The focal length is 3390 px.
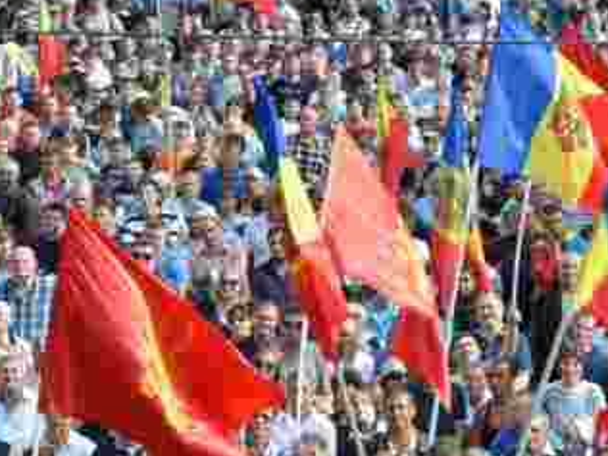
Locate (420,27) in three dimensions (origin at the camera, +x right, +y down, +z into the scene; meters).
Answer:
(0.96, -1.65, 28.01)

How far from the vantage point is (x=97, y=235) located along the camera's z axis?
10.8 meters

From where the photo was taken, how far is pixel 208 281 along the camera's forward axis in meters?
16.6

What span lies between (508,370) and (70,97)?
9211mm

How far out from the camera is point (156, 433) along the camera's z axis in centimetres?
1058

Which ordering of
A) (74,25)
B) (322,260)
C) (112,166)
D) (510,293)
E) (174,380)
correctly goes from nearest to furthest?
(174,380) < (322,260) < (510,293) < (112,166) < (74,25)

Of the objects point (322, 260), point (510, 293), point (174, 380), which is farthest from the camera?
point (510, 293)

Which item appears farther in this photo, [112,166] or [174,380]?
[112,166]

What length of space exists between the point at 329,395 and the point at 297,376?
6.0 inches

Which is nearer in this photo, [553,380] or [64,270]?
[64,270]

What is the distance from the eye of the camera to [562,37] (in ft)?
58.3

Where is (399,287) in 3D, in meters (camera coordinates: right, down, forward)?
(0.37, 0.23, 13.18)

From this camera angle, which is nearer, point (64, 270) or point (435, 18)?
point (64, 270)

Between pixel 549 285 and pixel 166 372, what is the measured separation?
20.1 ft

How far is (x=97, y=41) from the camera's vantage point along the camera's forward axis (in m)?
24.8

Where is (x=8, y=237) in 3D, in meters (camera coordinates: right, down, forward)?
(-1.50, 0.05, 17.46)

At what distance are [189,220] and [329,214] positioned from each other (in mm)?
4576

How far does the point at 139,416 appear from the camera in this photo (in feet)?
34.8

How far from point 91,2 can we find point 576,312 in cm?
1818

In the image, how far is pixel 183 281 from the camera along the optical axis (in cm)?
1677

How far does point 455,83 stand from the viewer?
853 inches

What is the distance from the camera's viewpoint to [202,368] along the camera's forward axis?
10.7m

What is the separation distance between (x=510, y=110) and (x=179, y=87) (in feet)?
28.5
